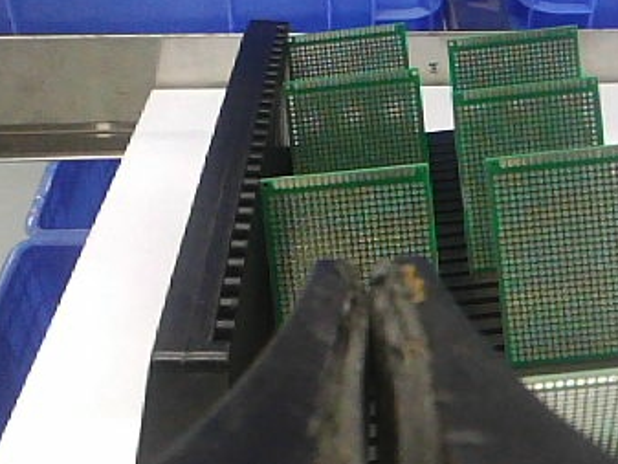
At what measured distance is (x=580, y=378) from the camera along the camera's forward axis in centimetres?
23.8

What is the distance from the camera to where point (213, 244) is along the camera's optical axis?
0.925 ft

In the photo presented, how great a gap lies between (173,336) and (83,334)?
0.524 ft

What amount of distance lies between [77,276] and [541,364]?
0.22m

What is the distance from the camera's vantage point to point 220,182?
0.31m

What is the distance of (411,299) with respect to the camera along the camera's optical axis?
0.11 m

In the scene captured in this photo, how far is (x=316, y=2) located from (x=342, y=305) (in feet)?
1.58

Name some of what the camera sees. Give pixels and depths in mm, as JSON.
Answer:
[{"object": "boards", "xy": [584, 252], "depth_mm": 317}, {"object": "rack", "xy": [209, 248], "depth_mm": 281}]

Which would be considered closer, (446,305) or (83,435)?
(446,305)

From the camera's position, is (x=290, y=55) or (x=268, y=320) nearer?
(x=268, y=320)

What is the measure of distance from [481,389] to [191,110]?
49.6cm

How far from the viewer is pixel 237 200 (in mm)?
304

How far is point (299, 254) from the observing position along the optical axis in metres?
0.32

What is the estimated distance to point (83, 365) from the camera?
0.38 metres

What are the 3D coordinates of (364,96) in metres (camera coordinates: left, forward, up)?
(-0.024, 0.383, 0.058)

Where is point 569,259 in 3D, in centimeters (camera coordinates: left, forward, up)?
(-9.2, 31.8, -1.0)

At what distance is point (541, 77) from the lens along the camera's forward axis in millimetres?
400

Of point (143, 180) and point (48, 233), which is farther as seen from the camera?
point (48, 233)
